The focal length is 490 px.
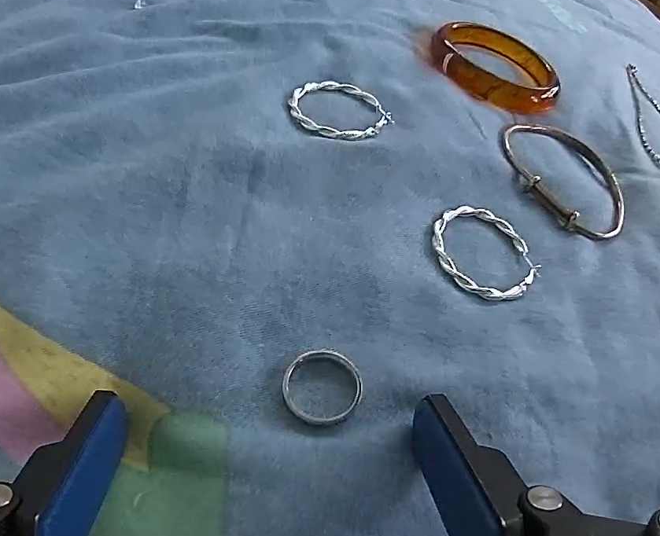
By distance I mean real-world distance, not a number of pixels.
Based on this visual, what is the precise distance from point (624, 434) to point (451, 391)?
2.71 inches

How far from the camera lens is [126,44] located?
187 mm

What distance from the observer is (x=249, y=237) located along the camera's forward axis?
5.59 inches

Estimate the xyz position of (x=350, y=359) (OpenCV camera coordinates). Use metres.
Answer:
(0.006, 0.024, 0.128)

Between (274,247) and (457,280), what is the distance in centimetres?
5.9

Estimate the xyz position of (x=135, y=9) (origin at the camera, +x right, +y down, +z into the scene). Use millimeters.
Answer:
(-96, -134, 209)

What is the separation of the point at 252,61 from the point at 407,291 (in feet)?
0.401

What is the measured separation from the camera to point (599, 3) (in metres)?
0.489

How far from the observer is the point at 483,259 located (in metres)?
0.161

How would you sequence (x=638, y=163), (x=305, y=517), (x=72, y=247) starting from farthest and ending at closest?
(x=638, y=163) → (x=72, y=247) → (x=305, y=517)

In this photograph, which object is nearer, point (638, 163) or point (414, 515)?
point (414, 515)

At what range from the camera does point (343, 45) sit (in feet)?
0.718

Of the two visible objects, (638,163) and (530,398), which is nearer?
(530,398)

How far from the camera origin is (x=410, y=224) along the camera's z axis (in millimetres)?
161

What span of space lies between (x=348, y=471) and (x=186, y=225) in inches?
3.28

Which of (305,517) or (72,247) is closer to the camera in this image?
(305,517)

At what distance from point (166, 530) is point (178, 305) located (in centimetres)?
5.9

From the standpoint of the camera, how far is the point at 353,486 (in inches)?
4.31

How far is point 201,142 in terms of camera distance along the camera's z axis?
6.26 inches

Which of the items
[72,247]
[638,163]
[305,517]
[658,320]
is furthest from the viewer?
[638,163]

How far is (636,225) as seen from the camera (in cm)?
19.6

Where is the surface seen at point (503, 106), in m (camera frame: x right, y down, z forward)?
(0.088, -0.080, 0.223)

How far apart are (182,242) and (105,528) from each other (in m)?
0.082
